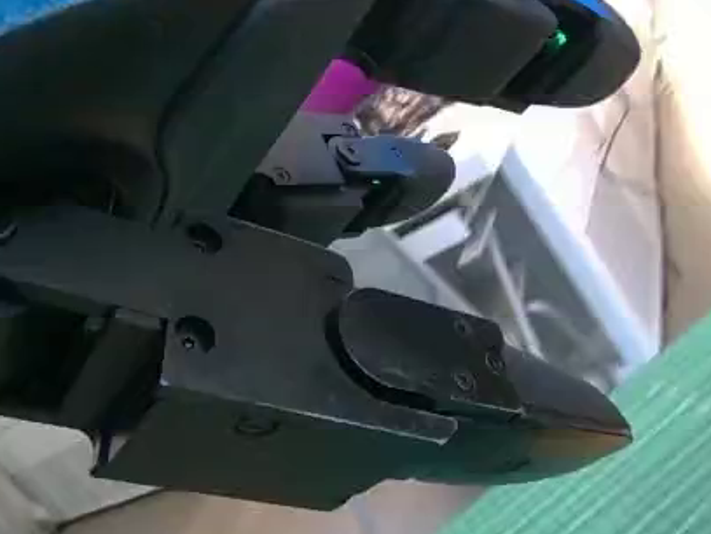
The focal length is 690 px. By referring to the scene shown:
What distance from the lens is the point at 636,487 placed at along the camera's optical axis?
35.4 cm

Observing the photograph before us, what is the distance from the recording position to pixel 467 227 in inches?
60.31

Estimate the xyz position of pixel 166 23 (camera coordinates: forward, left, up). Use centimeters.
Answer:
(5.9, 1.6, 2.1)

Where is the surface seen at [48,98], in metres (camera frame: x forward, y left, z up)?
(0.058, 0.026, 0.014)

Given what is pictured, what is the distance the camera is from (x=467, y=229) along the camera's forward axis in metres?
1.532

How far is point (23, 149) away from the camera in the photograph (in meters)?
0.060

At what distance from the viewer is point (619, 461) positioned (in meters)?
0.380

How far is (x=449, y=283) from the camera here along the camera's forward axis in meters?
1.525

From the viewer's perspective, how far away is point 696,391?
1.279 ft

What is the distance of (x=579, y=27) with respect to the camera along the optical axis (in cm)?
12.7

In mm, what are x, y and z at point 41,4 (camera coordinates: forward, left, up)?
(53, 25, 21)

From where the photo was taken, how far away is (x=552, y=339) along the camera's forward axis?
163.0cm
